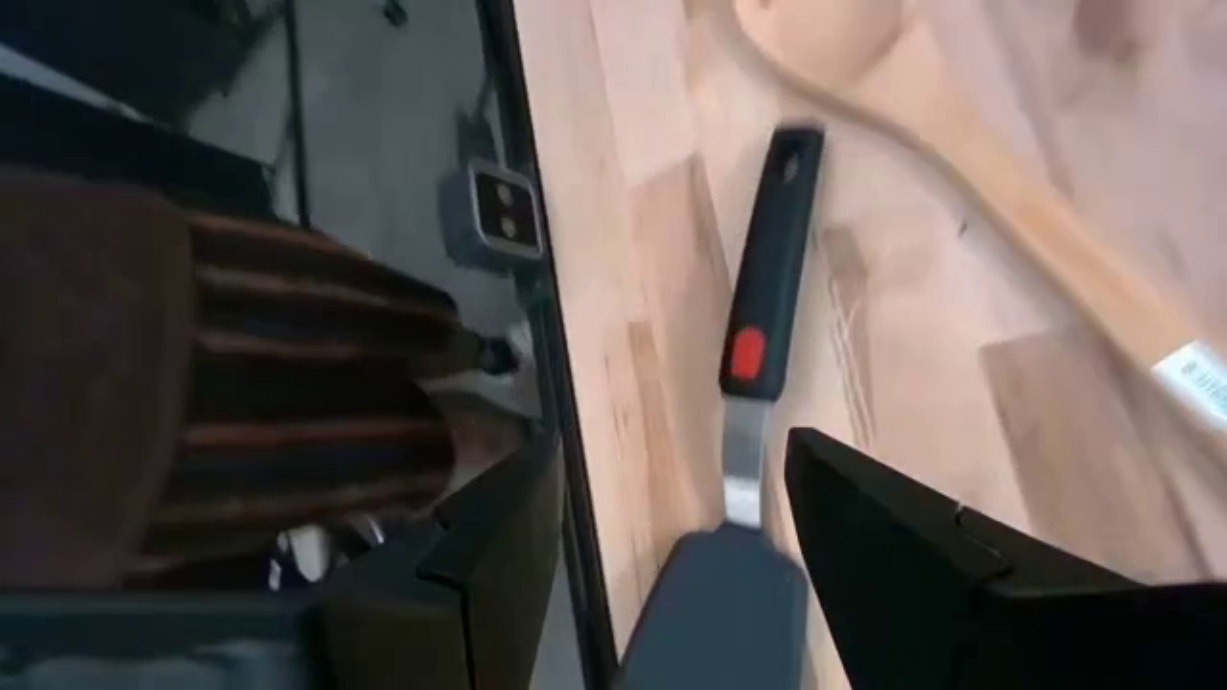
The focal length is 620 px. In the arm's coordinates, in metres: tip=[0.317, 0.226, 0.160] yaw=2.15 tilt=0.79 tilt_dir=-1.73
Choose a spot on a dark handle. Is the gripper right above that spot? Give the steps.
Dark handle: pixel (756, 336)
Going straight down, the gripper lands at: (902, 441)
Error right in the image: about -0.044 m
Error up in the image: about 0.041 m
Image right, in the arm's axes = (cos(yaw), sin(yaw)) = (cos(2.15), sin(2.15)) = (-0.547, 0.837)
Image up, in the arm's axes = (-sin(yaw), cos(yaw)) = (-0.837, -0.547)
Move = error right * image right + error up * image up = -0.044 * (-0.547, 0.837) + 0.041 * (-0.837, -0.547) = (-0.010, -0.059) m
Target = tip + move = (0.317, 0.226) + (-0.010, -0.059) = (0.307, 0.167) m
Length of the move = sqrt((-0.010)^2 + (-0.059)^2) = 0.060 m
Lined up (within 0.02 m)? 0.060 >= 0.02, so no
